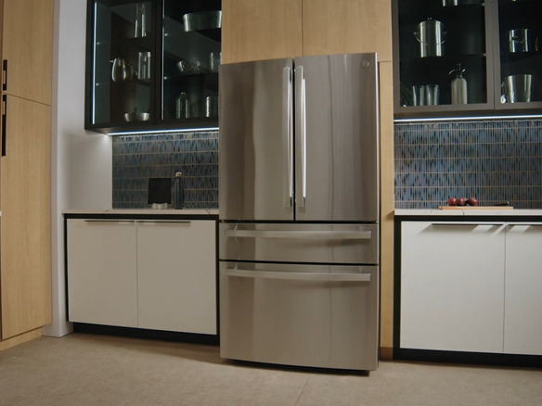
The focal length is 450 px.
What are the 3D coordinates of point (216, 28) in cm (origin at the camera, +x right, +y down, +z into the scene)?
(-37, -120, 309)

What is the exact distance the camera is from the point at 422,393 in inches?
81.0

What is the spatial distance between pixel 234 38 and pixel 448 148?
1.54 metres

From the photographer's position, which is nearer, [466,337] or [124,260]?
[466,337]

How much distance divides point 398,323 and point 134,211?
1691 mm

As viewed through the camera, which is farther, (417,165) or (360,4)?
(417,165)

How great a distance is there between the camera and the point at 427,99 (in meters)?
2.71

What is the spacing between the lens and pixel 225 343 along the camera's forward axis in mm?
2427

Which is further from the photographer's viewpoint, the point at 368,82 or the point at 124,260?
the point at 124,260

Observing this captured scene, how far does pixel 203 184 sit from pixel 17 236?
1.25m

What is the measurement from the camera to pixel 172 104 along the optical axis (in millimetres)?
3130

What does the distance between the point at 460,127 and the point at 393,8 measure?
879 millimetres

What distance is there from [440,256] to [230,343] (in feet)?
3.95

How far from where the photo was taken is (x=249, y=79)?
2.38m

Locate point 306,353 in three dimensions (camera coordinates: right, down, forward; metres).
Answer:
(0.18, 0.77, 2.30)

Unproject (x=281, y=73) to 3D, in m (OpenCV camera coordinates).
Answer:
(0.05, -0.67, 2.33)

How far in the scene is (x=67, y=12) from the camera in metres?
3.04

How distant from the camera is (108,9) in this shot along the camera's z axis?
3.29m

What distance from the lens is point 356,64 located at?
7.46 ft

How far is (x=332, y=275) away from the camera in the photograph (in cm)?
225

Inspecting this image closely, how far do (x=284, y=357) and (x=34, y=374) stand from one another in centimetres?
128
